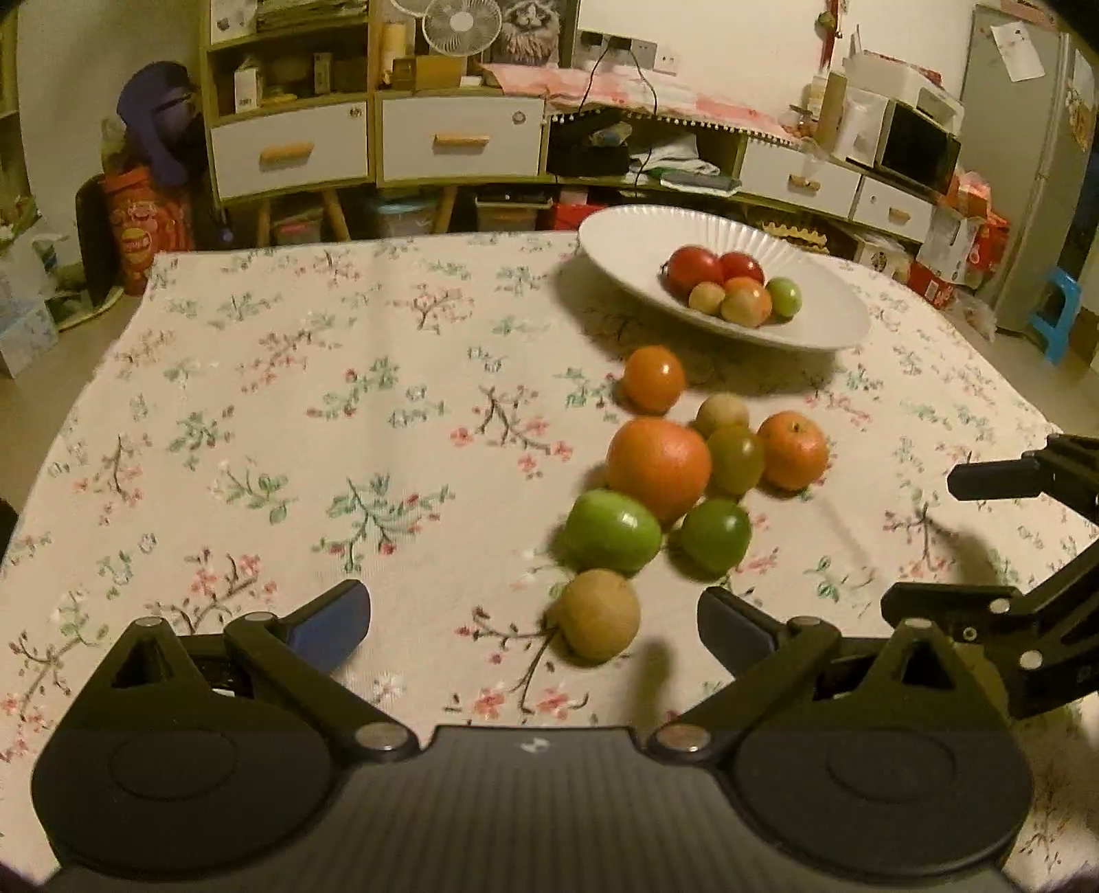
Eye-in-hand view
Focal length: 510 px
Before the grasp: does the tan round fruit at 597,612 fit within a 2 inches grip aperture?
yes
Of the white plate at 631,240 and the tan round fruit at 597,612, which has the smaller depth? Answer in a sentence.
Looking at the white plate at 631,240 and the tan round fruit at 597,612, the camera sits closer to the tan round fruit.
